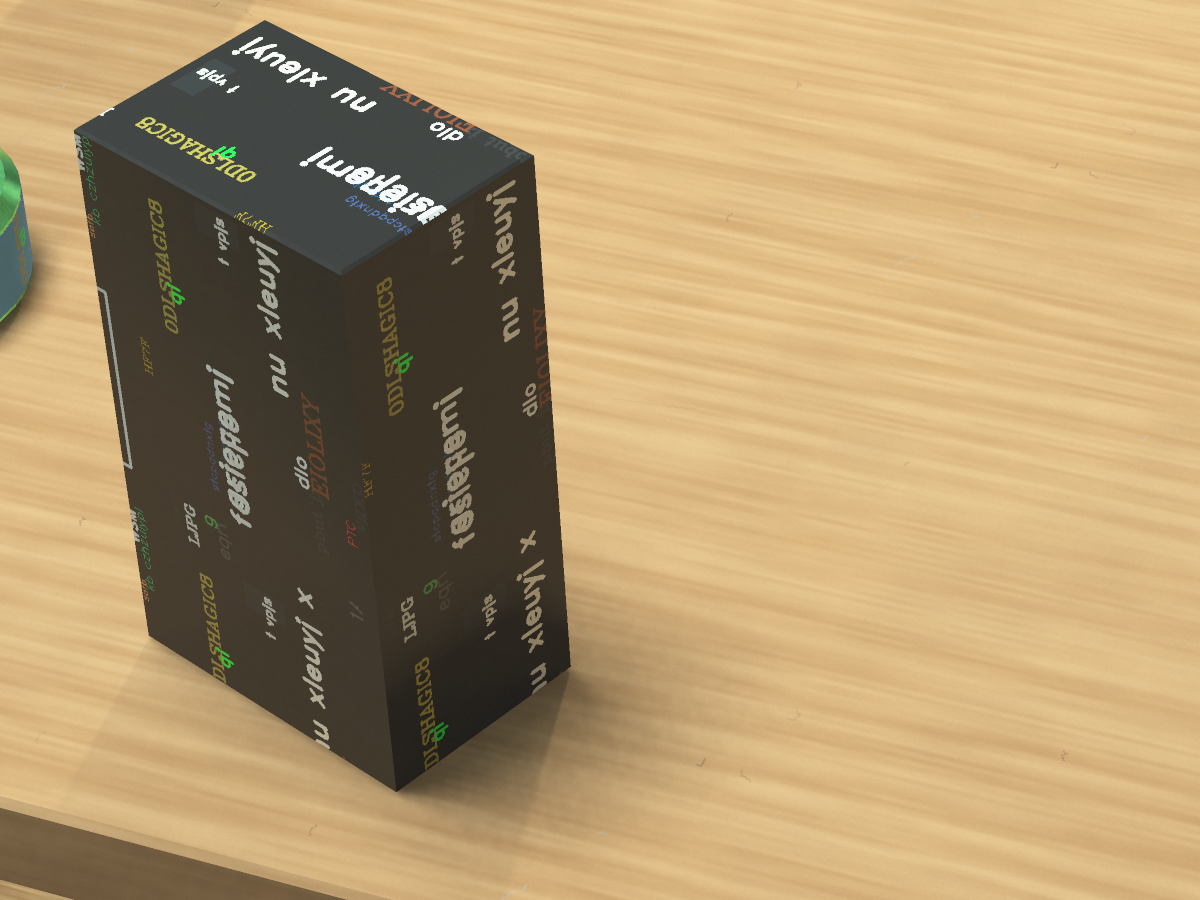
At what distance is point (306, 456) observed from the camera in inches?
41.38

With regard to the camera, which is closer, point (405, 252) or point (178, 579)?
point (405, 252)

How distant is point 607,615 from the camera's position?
3.771 ft

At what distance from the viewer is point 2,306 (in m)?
1.257

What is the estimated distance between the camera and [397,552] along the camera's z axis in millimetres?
1059

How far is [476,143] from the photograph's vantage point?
1.040m

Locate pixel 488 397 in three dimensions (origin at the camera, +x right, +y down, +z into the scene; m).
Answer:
(-0.027, -0.013, 1.061)

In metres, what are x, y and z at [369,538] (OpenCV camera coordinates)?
(-0.055, 0.021, 1.049)

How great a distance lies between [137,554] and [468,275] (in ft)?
0.485

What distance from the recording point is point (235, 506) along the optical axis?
3.564 feet

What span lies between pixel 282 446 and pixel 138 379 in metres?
0.053

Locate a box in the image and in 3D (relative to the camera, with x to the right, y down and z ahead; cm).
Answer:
(332, 396), at (-6.2, -1.2, 103.0)

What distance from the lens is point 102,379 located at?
1.241 meters

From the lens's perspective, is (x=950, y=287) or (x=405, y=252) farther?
(x=950, y=287)

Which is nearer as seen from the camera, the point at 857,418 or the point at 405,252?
the point at 405,252

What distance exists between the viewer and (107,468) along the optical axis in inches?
47.60

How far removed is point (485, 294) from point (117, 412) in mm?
115

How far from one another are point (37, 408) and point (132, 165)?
203 millimetres
